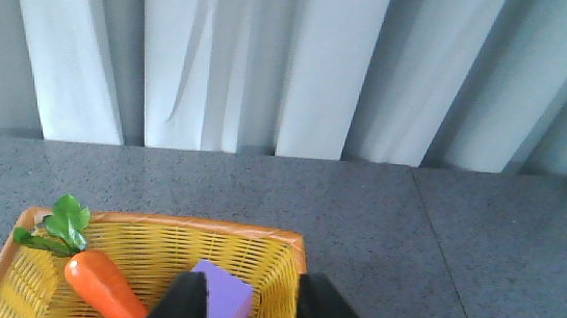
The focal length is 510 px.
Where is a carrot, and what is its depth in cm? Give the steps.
Position in the image: (94, 275)
Edge pixels: (44, 218), (144, 305)
Apparent span = √((144 − 44)² + (305 − 218)²) = 133 px
True span ≈ 12.8 cm
Depth = focal length × true span / apparent span = 510 × 12.8 / 133 = 49.1 cm
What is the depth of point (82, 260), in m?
0.48
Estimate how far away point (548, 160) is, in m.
0.79
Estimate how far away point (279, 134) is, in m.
0.70
